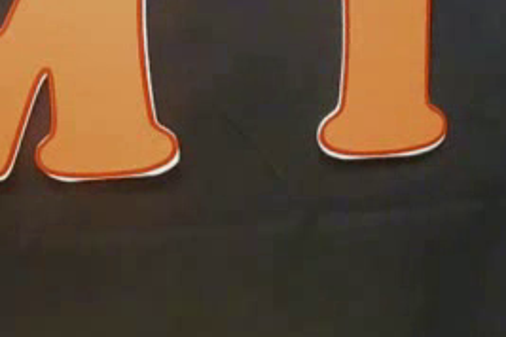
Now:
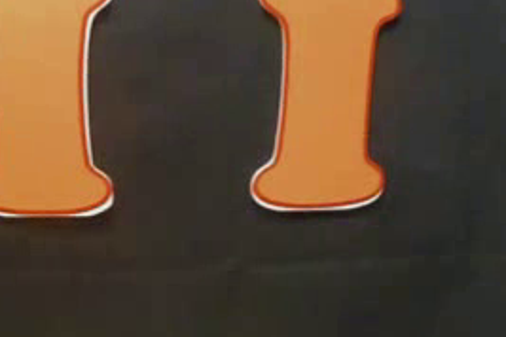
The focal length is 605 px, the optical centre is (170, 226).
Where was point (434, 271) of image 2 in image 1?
[497, 218]
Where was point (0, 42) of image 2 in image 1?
[53, 1]
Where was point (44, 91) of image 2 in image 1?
[102, 48]
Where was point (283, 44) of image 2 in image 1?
out of view
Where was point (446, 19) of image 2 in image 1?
out of view
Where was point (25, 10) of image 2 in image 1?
out of view
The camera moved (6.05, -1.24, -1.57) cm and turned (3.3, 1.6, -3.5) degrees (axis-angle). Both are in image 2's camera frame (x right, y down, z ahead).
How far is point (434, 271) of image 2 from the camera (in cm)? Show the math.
In image 1: (497, 218)
Lens distortion: too large to triangulate
Depth by eye ~ 73.5 cm
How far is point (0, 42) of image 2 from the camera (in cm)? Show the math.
In image 1: (53, 1)
Lens distortion: too large to triangulate
Depth by eye ~ 61.7 cm
